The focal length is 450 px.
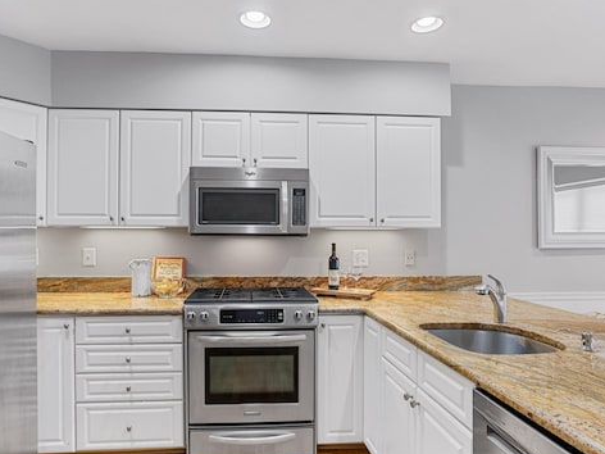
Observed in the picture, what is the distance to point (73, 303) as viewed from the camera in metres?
2.53

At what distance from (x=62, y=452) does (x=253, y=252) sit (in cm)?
159

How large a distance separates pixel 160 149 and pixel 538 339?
223 cm

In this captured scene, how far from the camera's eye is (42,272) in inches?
116

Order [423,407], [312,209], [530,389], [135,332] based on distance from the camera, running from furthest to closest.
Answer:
[312,209], [135,332], [423,407], [530,389]

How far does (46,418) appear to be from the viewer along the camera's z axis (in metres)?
2.37

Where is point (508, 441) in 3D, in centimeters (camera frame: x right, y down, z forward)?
(53, 56, 120)

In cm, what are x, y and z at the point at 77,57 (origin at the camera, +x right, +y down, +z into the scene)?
(-137, -103, 271)

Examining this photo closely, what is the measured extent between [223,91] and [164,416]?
6.30ft

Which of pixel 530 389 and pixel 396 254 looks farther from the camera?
pixel 396 254

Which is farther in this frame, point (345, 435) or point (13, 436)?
point (345, 435)

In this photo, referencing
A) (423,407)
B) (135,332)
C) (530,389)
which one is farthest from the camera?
(135,332)

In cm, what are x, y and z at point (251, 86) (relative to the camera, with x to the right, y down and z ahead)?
(-32, -87, 281)

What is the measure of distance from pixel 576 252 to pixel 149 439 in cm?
314

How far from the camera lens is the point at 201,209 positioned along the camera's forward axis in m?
2.74

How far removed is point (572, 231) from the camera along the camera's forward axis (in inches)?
133

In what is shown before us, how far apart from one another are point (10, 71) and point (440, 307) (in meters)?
2.75

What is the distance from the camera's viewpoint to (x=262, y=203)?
9.11ft

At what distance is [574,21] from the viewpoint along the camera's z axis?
95.7 inches

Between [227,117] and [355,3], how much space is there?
102 centimetres

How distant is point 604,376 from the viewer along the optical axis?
131 cm

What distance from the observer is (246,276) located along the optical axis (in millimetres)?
3110

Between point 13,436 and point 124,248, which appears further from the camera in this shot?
point 124,248
